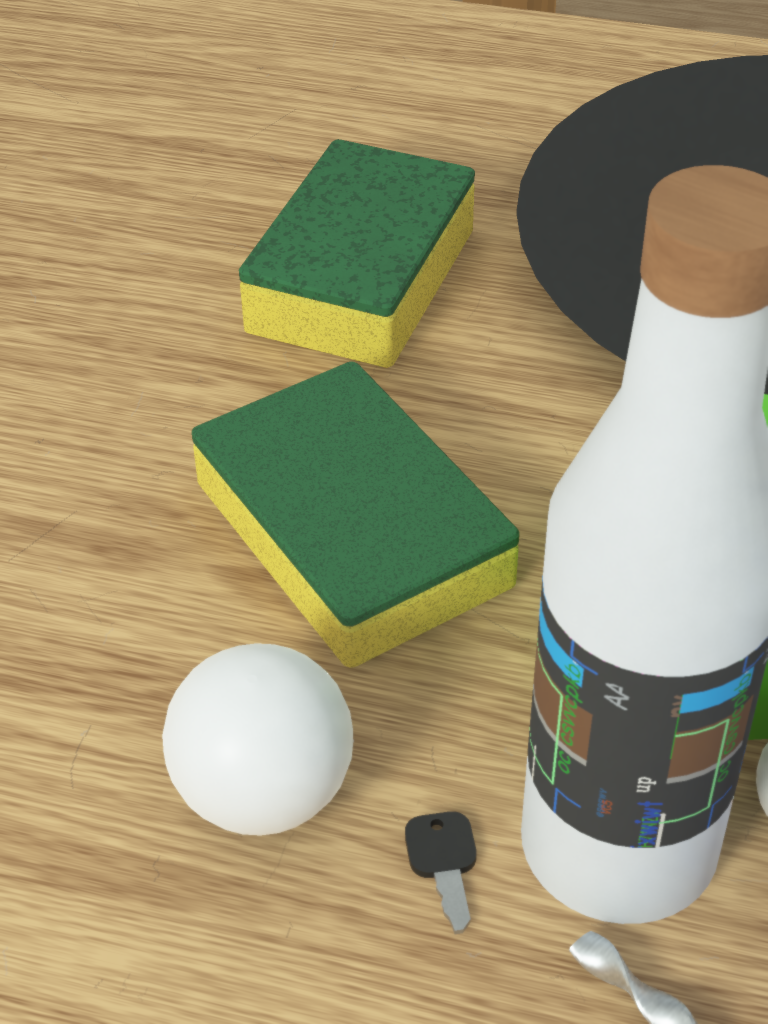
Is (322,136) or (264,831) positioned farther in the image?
(322,136)

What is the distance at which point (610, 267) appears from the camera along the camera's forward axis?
0.687 metres

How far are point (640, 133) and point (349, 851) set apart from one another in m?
0.390

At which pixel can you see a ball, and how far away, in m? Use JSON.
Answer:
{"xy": [258, 739], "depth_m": 0.472}

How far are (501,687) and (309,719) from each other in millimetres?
92

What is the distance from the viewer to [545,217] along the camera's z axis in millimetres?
705

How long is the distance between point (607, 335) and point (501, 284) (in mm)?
66

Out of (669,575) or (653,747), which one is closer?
(669,575)

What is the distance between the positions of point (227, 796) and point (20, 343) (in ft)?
0.876

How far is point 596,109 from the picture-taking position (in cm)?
76.0

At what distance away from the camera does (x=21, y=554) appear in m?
0.593

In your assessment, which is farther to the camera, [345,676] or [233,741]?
[345,676]

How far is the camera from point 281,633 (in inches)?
22.29

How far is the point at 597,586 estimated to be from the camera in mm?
394

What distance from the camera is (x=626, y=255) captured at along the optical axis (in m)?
0.698

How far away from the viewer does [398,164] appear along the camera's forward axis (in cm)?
70.2

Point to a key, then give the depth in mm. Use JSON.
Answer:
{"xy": [443, 859], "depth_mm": 500}

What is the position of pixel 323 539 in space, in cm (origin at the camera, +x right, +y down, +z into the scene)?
(-2.0, 0.9, 55.8)

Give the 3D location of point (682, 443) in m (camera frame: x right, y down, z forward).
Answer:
(0.066, -0.015, 0.370)
